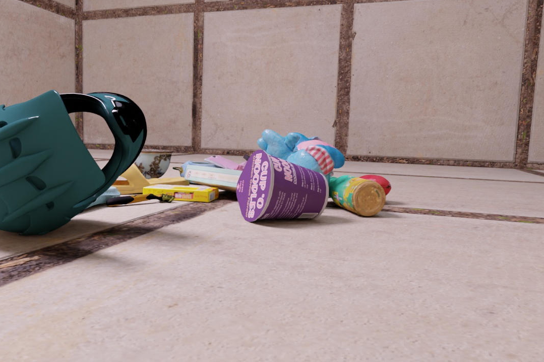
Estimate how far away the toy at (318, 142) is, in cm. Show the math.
Edge pixels: (288, 134), (344, 157)
Actual span ≈ 15.8 cm
Span in pixels = √((344 - 288)² + (157 - 134)²) = 61 px
Focal length ≈ 470 px
Distance from the camera = focal length · actual span / span in pixels = 470 · 15.8 / 61 = 121.7 cm
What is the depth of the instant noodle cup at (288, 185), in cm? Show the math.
Edge pixels: (236, 186), (328, 186)
Actual span ≈ 15.9 cm
Span in pixels = 328 - 236 = 92 px
Distance from the camera = focal length · actual span / span in pixels = 470 · 15.9 / 92 = 81.2 cm
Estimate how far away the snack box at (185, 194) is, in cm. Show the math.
Edge pixels: (142, 190), (218, 194)
Actual span ≈ 16.7 cm
Span in pixels = √((218 - 142)² + (194 - 190)²) = 76 px
Distance from the camera = focal length · actual span / span in pixels = 470 · 16.7 / 76 = 103.3 cm
